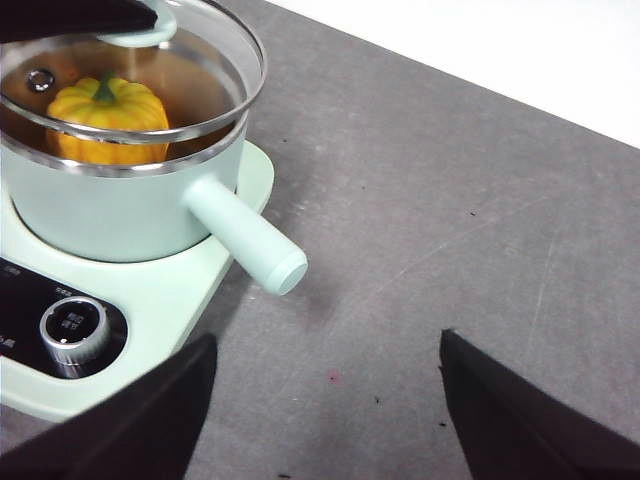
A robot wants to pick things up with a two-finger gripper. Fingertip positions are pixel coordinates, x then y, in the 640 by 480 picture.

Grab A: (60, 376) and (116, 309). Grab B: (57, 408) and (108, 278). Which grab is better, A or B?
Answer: A

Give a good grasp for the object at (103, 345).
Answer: [[19, 328], [136, 339]]

